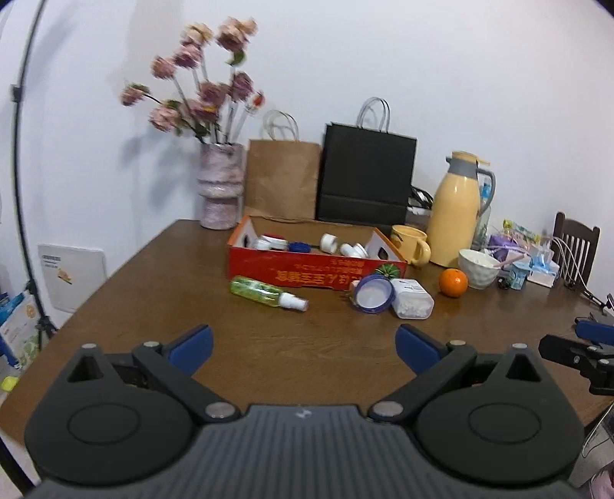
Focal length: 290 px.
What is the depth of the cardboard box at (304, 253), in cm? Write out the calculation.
Real span ≈ 33.5 cm
Endpoints: (228, 248), (406, 261)
Apparent span = √((406 − 228)² + (261 − 248)²) = 178 px
Distance from the camera = focal length × real span ÷ apparent span = 290 × 33.5 ÷ 178 = 54.6 cm
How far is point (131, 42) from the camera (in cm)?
63.0
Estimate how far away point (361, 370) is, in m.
0.341
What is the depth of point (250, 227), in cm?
67.5
